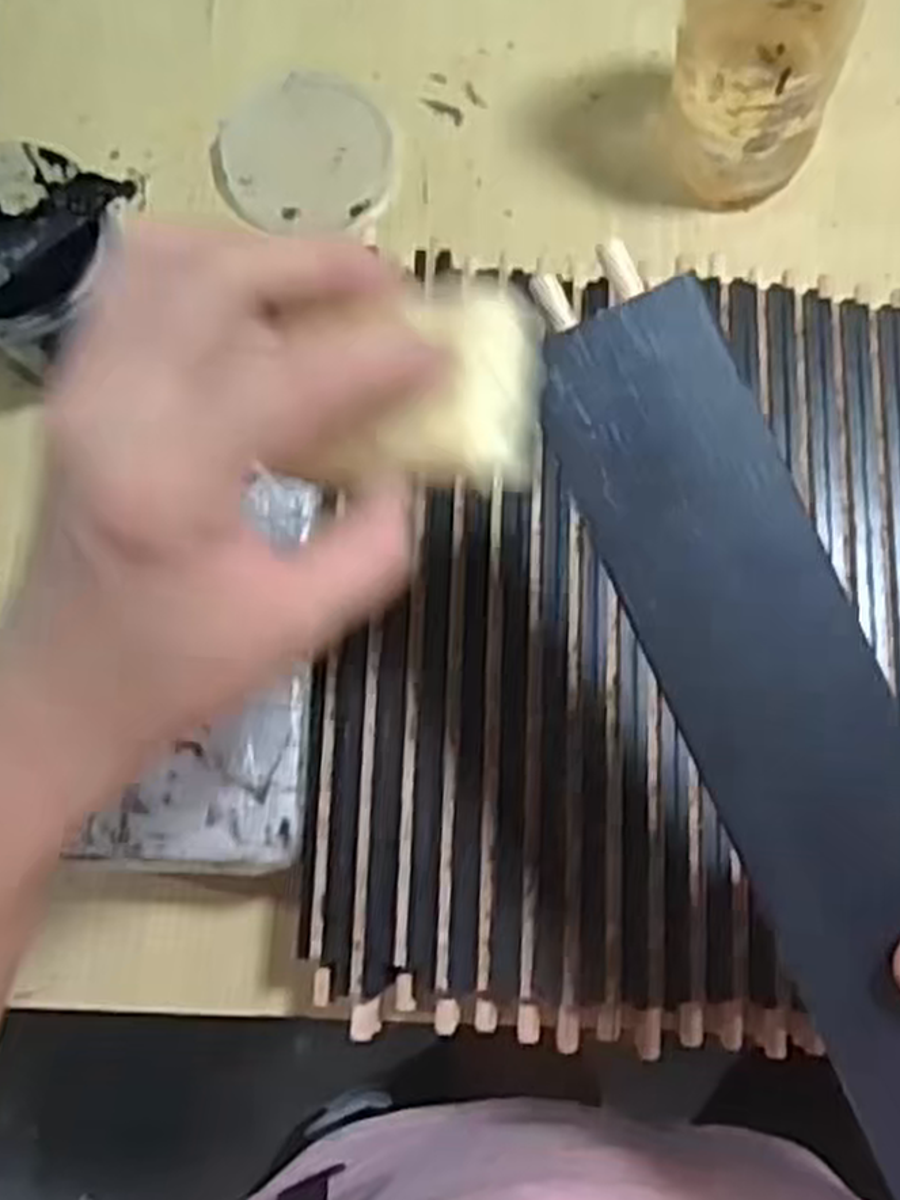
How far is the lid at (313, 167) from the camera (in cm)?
52.4
